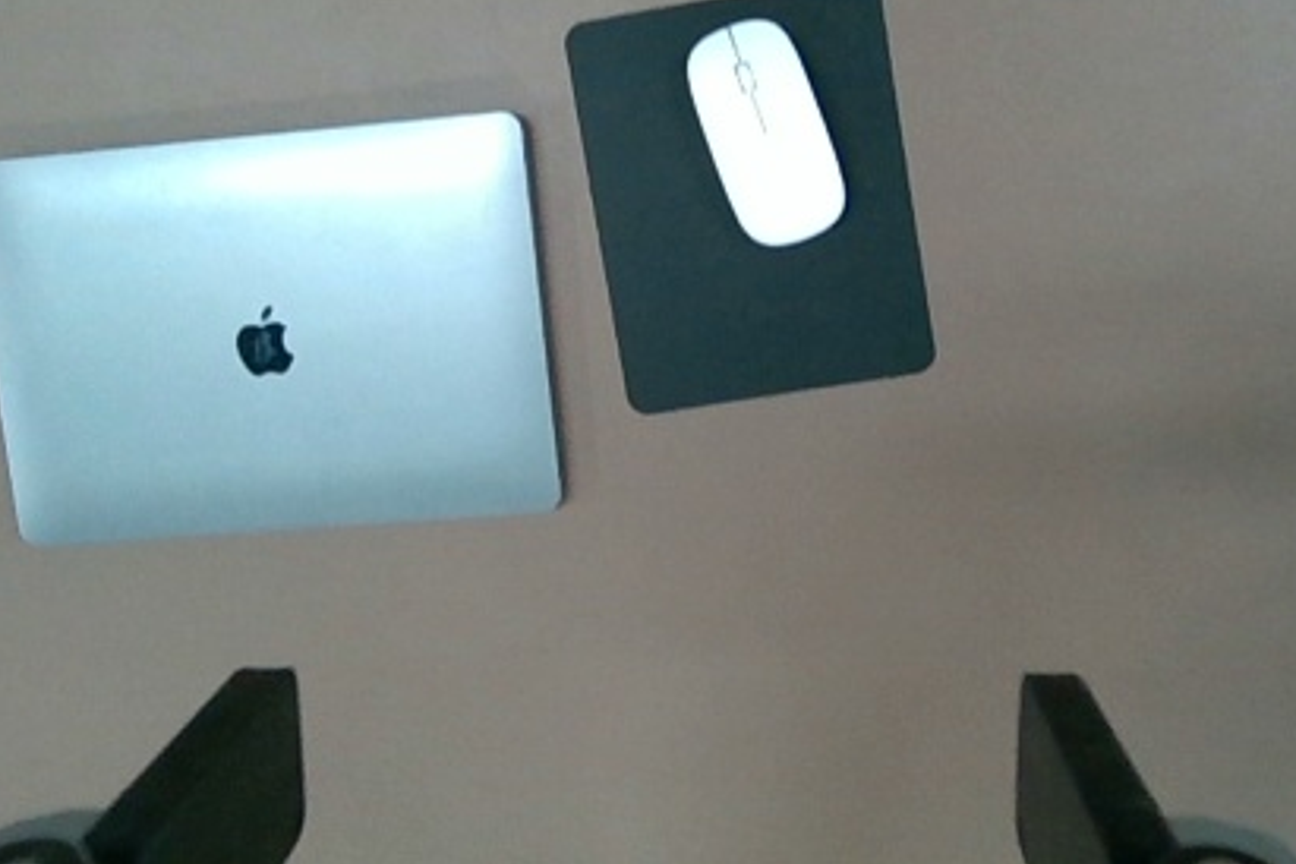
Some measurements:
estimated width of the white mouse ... 58 mm.
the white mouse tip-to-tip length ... 114 mm.
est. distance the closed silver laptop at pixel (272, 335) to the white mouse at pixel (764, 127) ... 285 mm.
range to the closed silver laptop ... 651 mm.
